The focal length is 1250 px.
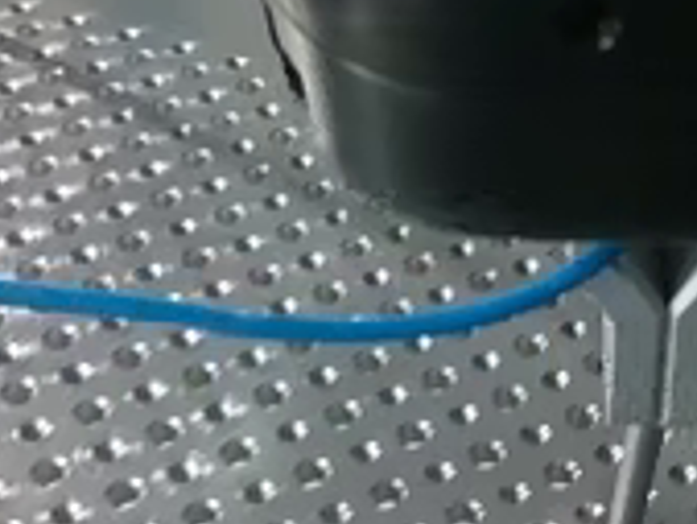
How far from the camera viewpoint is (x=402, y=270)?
1.213ft

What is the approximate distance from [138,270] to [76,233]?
0.081 ft

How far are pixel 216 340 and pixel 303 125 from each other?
9.5 centimetres

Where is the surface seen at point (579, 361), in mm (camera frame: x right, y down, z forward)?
(63, 27, 342)

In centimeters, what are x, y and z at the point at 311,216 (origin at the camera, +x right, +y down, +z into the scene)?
(-1.1, -1.4, 38.8)

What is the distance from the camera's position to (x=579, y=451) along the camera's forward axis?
1.048ft

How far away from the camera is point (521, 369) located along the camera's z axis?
34.1 centimetres

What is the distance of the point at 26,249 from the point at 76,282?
2.1cm

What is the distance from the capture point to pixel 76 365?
349mm

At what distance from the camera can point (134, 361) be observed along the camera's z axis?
354mm

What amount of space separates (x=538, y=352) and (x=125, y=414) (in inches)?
4.38

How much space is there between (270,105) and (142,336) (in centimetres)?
10.6

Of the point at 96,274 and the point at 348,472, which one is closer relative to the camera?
the point at 348,472

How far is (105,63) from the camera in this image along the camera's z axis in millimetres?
445

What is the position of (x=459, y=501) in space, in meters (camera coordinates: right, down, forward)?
(0.027, 0.060, 0.311)

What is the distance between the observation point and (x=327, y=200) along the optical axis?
15.45 inches

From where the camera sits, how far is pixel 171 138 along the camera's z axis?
0.42 m

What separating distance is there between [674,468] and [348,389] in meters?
0.09

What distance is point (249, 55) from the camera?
0.45 metres
